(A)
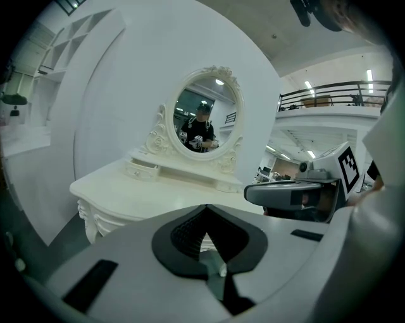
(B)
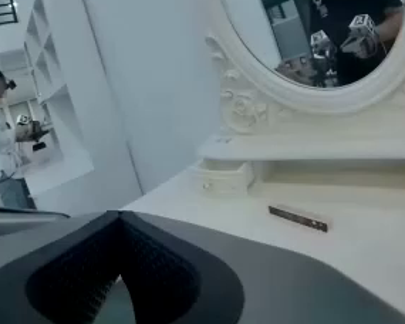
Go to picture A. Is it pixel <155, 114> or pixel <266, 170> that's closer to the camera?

pixel <155, 114>

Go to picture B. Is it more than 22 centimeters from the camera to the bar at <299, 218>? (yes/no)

yes

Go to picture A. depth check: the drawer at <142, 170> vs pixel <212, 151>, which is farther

pixel <212, 151>

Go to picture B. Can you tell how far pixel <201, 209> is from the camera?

about 55.9 centimeters

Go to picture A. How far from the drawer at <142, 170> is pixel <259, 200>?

about 47.4 centimeters

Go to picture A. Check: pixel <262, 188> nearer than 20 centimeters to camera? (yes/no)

yes

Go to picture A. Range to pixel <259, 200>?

about 10.8 centimeters

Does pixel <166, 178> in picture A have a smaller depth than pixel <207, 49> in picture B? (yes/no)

yes

